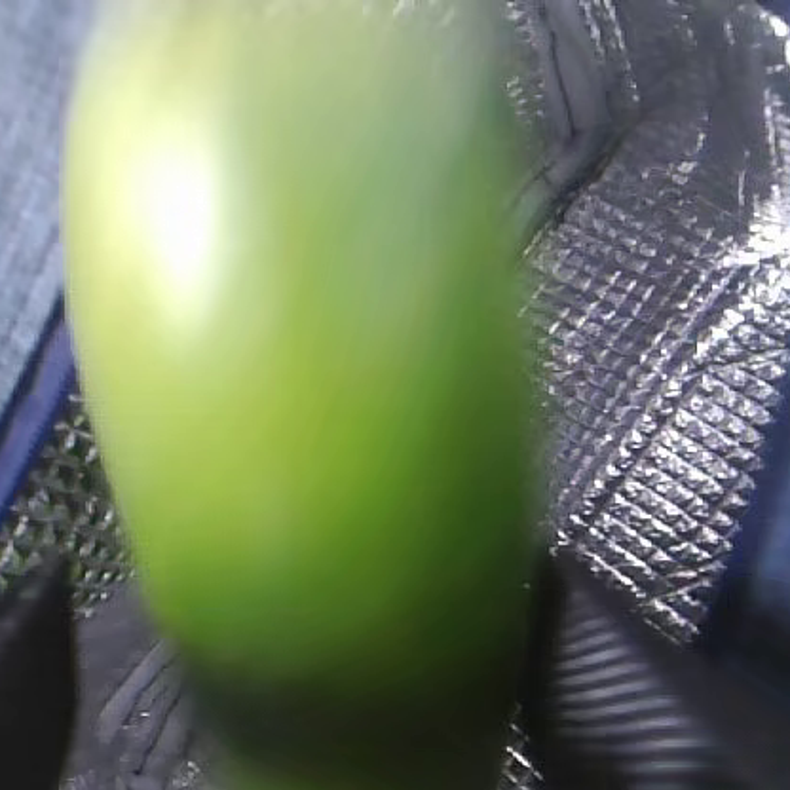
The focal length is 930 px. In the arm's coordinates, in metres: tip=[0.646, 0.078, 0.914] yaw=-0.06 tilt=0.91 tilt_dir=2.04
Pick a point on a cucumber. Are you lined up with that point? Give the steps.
Cucumber: pixel (304, 418)
Going straight down, the gripper lands at: (297, 617)
Offset right in the picture ≈ 0.024 m
Offset up in the picture ≈ 0.012 m
Picture right, in the arm's axes = (cos(yaw), sin(yaw)) = (cos(-0.06), sin(-0.06)) = (0.998, -0.060)
Picture up, in the arm's axes = (-sin(yaw), cos(yaw)) = (0.060, 0.998)
Move = offset right × picture right + offset up × picture up = 0.024 × (0.998, -0.060) + 0.012 × (0.060, 0.998) = (0.025, 0.011) m
Target = tip + move = (0.646, 0.078) + (0.025, 0.011) = (0.671, 0.089) m
Distance to move = √(0.025² + 0.011²) = 0.027 m
Lined up (within 0.02 m)? 0.027 ≥ 0.02, so no
